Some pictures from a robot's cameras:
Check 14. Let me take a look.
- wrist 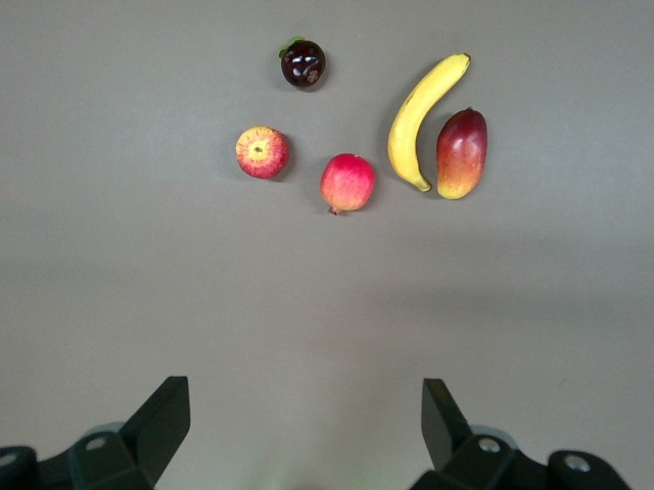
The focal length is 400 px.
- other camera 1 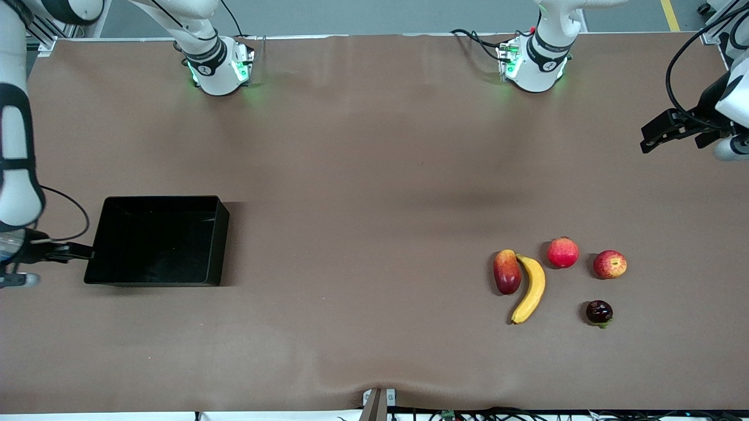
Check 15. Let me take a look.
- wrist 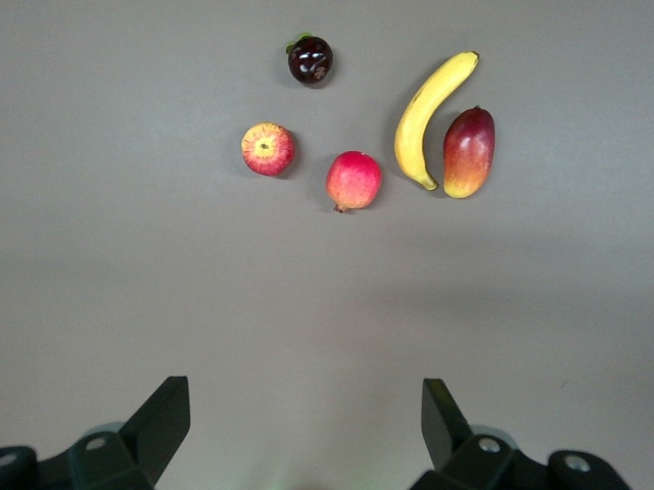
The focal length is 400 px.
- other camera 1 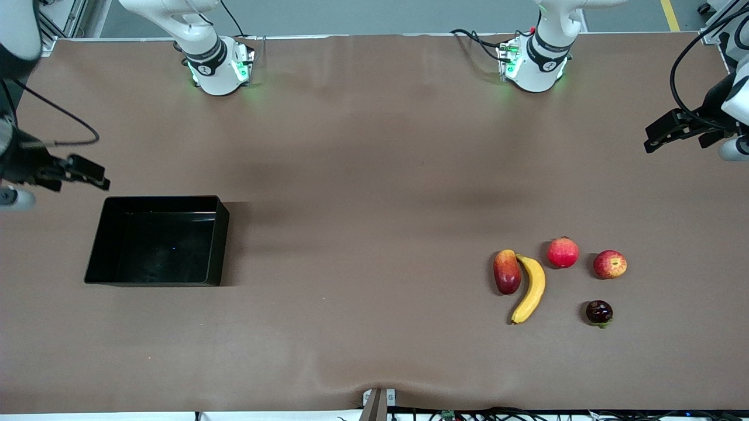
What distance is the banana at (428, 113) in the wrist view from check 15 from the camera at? 53 cm
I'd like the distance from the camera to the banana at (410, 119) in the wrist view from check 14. 53 cm
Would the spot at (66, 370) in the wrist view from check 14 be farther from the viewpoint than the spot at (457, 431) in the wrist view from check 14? Yes
